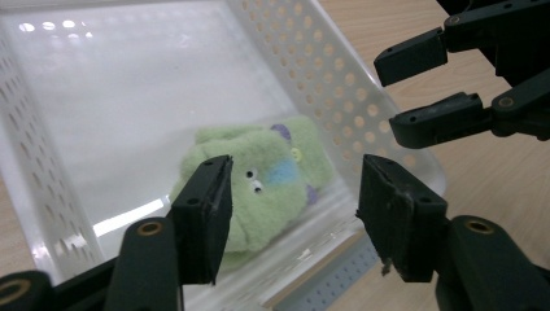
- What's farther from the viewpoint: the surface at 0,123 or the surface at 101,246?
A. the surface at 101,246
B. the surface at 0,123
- A. the surface at 101,246
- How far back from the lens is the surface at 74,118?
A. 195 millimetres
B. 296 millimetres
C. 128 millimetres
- A. 195 millimetres
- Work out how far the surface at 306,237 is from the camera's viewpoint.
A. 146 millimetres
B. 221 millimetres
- B. 221 millimetres
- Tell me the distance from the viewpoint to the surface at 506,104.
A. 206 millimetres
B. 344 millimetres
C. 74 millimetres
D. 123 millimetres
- D. 123 millimetres
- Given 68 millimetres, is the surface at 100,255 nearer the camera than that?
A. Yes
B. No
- B. No
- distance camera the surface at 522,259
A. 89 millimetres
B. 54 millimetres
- B. 54 millimetres
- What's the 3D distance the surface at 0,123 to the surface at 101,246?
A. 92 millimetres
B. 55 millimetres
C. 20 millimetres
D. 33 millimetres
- A. 92 millimetres
